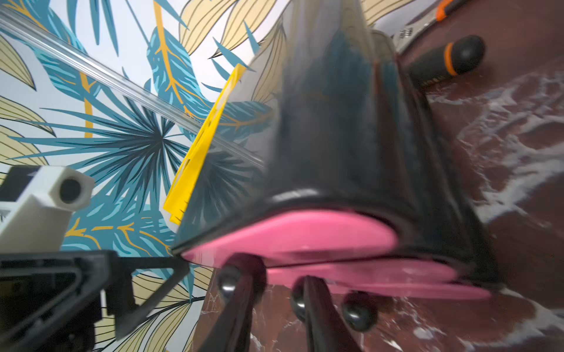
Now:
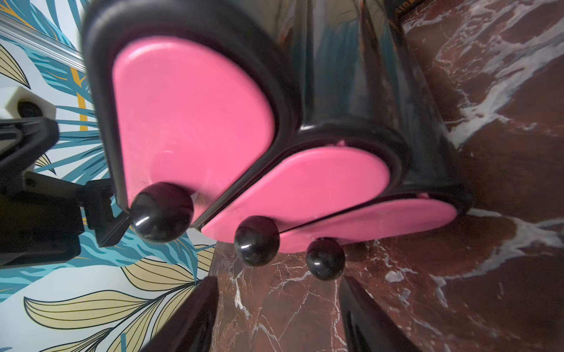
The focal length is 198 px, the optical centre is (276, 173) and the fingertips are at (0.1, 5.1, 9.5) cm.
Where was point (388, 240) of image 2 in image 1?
[416, 299]
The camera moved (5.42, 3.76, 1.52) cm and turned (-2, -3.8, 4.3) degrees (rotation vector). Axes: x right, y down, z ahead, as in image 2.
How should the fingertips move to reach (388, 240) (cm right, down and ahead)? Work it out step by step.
In image 1: (416, 299)
Lens distortion: small
With the camera's turn undone = (416, 299) rotated by (2, 3.8, -4.3) degrees = (443, 284)
Disparity in x = 443 - 388 = 55 px
Pixels from centre = 443 - 276 = 167 px
Depth = (focal length * move right - pixels from centre * move ahead) / disparity = (198 * 5.42 - 167 * 1.52) / 55 = (1073.16 - 253.84) / 55 = 819.32 / 55 = 14.9 cm
Right of the camera: about 8.4 cm
Down from the camera: about 4.7 cm
From the fingertips = (right, down, depth) - fingertips = (8.4, 4.7, 14.9) - (0.1, 5.1, 9.5) = (8.3, -0.4, 5.4) cm
Would closing now pinch that exact spot? no
